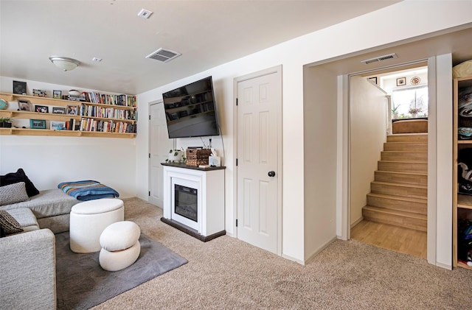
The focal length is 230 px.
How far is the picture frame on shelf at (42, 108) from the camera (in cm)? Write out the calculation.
Edge pixels: (34, 108), (48, 109)
Actual size ≈ 24.9 cm
Apparent size = √((48 − 34)² + (109 − 108)²) = 14 px
Distance = focal length × actual size / apparent size = 230 × 24.9 / 14 = 409.1 cm
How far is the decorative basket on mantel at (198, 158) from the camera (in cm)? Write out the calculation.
Edge pixels: (185, 153), (211, 153)
Actual size ≈ 35.4 cm
Apparent size = 211 − 185 = 26 px
Distance = focal length × actual size / apparent size = 230 × 35.4 / 26 = 313.2 cm
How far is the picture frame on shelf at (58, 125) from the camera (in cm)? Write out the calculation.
Edge pixels: (50, 125), (64, 126)
Actual size ≈ 26.2 cm
Apparent size = √((64 − 50)² + (126 − 125)²) = 14 px
Distance = focal length × actual size / apparent size = 230 × 26.2 / 14 = 430.4 cm
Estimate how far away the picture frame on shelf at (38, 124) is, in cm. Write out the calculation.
Edge pixels: (29, 124), (46, 124)
Actual size ≈ 28.8 cm
Apparent size = 46 − 29 = 17 px
Distance = focal length × actual size / apparent size = 230 × 28.8 / 17 = 389.6 cm
